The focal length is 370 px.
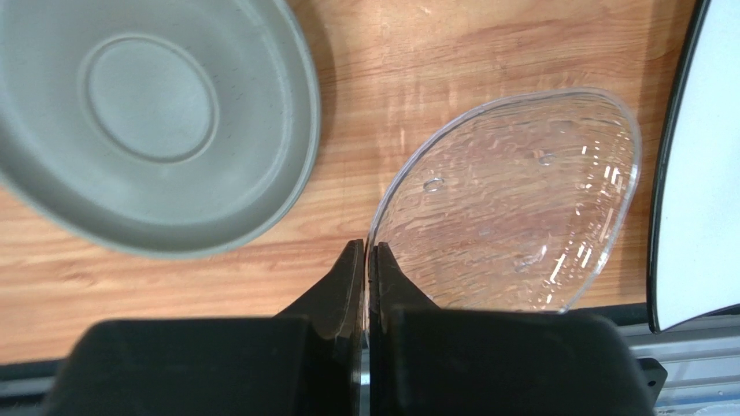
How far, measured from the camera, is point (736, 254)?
209 mm

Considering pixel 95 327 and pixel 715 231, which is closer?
pixel 95 327

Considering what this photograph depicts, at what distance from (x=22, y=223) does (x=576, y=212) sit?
0.283 meters

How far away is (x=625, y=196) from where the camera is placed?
0.198 m

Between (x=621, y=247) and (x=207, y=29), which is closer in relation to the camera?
(x=207, y=29)

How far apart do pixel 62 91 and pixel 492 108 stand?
18.7cm

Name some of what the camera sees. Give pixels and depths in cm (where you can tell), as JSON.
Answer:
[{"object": "small grey plate", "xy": [156, 112], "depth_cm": 16.4}, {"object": "clear glass plate", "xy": [513, 208]}]

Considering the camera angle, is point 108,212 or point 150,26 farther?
point 108,212

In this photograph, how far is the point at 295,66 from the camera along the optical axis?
0.159 metres

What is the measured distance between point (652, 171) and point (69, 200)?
296 mm

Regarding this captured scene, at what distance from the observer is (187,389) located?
0.031 m

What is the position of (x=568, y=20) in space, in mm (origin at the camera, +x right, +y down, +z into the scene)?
(87, -79, 157)

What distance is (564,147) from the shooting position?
0.577 feet

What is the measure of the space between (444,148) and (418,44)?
0.151 ft

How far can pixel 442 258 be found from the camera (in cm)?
18.8

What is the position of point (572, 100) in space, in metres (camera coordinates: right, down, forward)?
(0.094, -0.048, 0.168)

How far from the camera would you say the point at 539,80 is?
0.168 m

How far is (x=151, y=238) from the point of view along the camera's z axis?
7.52 inches
